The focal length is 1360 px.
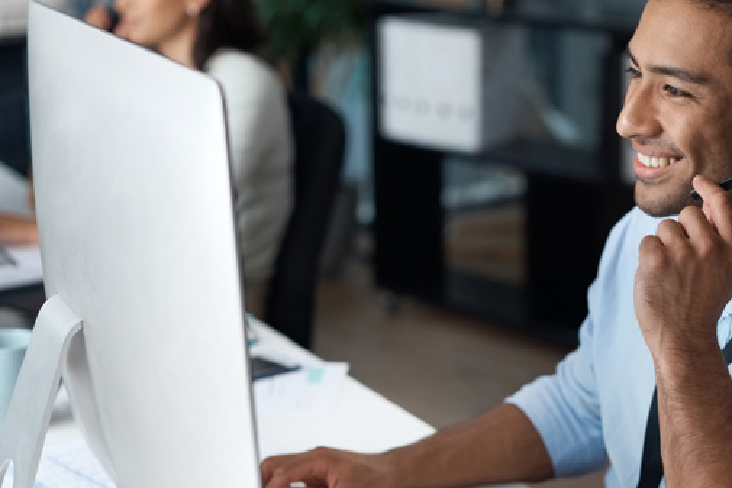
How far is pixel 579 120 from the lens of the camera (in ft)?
16.2

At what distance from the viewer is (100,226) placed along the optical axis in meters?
1.04

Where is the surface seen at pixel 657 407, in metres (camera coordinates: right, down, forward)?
(0.29, 0.16, 1.34)

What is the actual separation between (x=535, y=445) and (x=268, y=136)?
1.18 m

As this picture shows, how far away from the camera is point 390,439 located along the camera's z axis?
5.37ft

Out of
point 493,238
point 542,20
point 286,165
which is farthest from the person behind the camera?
point 493,238

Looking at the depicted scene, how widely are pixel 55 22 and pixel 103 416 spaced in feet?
1.08

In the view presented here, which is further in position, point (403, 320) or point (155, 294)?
point (403, 320)

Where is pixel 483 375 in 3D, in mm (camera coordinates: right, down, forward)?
(341, 383, 3932)

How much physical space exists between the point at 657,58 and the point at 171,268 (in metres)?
0.59

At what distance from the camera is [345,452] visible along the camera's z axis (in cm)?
147

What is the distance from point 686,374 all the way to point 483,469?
1.28ft

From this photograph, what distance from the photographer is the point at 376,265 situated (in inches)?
182

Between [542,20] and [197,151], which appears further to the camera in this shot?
[542,20]

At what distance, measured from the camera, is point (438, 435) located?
5.01 ft

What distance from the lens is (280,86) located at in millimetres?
2689

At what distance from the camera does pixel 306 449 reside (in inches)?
63.0

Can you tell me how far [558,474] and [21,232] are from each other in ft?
3.87

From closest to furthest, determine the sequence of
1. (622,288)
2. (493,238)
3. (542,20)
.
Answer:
(622,288) < (542,20) < (493,238)

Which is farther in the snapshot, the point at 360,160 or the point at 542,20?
the point at 360,160

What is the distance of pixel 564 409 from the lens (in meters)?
1.60

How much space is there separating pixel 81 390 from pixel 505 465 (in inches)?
21.0

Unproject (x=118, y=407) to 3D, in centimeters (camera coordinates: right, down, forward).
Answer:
(-19, 13, 109)
